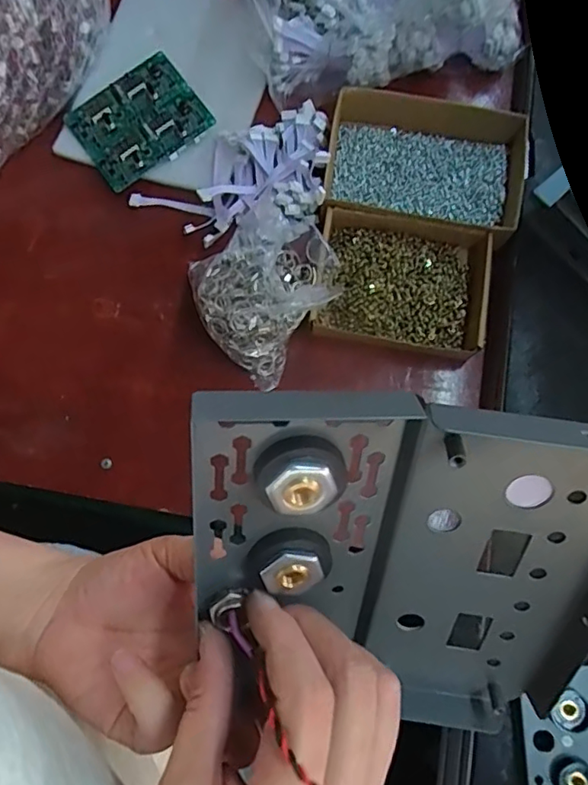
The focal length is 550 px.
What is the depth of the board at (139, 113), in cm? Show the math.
Edges: (89, 158), (190, 87)
True size ≈ 14.0 cm
Size in pixels = sqrt((190 - 89)^2 + (158 - 87)^2) = 123 px
Depth = focal length * true size / size in pixels = 550 * 14.0 / 123 = 62.6 cm
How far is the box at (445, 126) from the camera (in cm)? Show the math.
Edges: (329, 146), (525, 182)
True size ≈ 22.2 cm
Size in pixels = sqrt((525 - 329)^2 + (182 - 146)^2) = 199 px
Depth = focal length * true size / size in pixels = 550 * 22.2 / 199 = 61.4 cm
